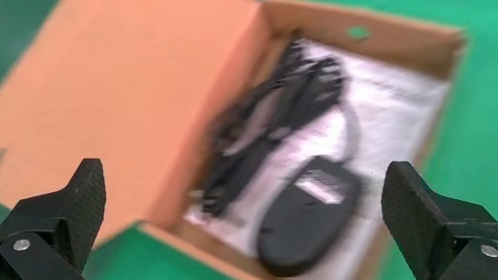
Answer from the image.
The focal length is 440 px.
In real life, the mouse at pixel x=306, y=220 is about 101 mm long.
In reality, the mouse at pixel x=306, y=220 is 57 mm wide.
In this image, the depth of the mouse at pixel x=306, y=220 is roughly 346 mm.
